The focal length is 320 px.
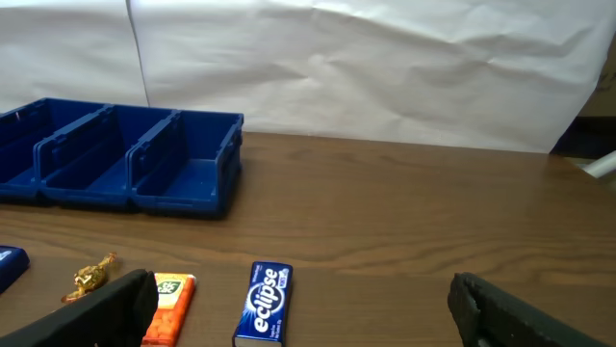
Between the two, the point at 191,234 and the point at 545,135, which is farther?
the point at 545,135

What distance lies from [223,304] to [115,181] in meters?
0.255

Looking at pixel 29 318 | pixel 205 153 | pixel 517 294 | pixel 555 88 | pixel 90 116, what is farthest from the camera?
pixel 555 88

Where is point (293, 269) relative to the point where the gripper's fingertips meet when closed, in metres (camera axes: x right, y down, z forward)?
(-0.014, 0.064, 0.222)

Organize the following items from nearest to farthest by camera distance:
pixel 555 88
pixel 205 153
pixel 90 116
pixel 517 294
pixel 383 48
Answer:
pixel 517 294 → pixel 90 116 → pixel 205 153 → pixel 383 48 → pixel 555 88

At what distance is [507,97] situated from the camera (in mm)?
581

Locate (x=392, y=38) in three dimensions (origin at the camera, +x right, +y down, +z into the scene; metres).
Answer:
(0.144, -0.231, 0.524)

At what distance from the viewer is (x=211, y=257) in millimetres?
325

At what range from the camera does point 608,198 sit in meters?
0.506

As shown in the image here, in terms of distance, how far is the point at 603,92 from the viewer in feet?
2.280

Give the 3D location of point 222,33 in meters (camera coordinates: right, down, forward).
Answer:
(-0.135, -0.232, 0.509)

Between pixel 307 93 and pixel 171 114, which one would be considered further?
pixel 307 93

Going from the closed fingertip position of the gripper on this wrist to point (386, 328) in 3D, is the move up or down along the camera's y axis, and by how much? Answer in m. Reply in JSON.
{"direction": "down", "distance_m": 0.100}

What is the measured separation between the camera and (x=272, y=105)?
57.7cm

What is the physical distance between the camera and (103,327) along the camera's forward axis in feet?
0.246

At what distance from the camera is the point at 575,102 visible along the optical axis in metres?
0.579

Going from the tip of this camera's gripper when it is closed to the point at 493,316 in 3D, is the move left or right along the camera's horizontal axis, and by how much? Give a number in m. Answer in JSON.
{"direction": "right", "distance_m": 0.049}

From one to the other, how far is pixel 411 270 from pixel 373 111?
34.2 centimetres

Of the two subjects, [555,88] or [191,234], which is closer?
[191,234]

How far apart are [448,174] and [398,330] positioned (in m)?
0.333

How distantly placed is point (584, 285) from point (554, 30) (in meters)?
0.419

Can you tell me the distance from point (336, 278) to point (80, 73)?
564mm

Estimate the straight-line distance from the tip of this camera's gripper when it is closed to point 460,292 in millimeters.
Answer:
47

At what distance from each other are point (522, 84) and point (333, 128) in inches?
13.74

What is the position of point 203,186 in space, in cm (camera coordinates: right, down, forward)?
(-14.1, 1.4, 43.3)

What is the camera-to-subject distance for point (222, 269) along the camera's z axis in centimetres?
31.4

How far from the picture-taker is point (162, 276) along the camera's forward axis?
280 millimetres
